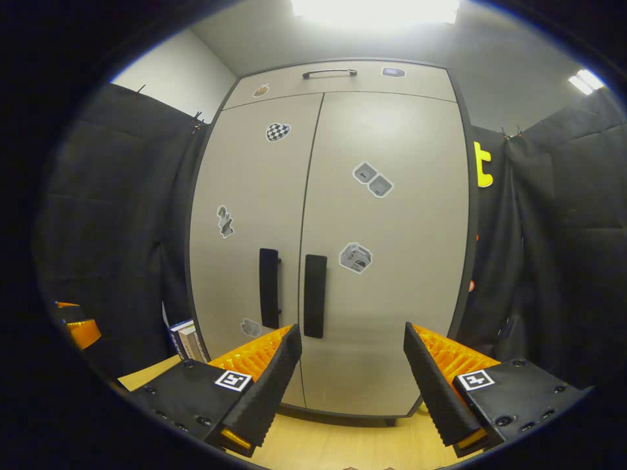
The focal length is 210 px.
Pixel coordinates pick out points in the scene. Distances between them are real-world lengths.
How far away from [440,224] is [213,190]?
15.96 inches

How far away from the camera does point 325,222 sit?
1.031 feet

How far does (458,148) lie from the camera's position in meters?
0.25

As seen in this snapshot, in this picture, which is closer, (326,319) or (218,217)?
(326,319)

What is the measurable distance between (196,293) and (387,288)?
1.274ft

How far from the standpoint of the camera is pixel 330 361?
0.32 m

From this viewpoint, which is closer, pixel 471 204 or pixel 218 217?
pixel 471 204

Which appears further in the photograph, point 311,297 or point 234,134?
point 234,134

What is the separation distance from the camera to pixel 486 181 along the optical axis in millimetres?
706

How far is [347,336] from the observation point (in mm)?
306

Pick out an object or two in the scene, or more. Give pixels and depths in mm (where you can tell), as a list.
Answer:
- top drawer handle (330, 71)
- pale grey shoe cabinet (326, 230): 314 mm

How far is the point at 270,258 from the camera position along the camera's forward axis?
30.5cm

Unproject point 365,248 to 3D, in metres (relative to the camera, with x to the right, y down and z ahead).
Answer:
(0.075, 0.022, 0.298)

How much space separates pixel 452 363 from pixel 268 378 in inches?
3.69

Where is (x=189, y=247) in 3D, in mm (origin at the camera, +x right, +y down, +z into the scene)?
(-270, 28, 393)

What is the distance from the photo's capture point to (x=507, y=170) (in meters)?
0.67

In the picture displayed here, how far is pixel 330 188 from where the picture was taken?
312 millimetres

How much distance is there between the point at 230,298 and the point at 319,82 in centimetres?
51.2
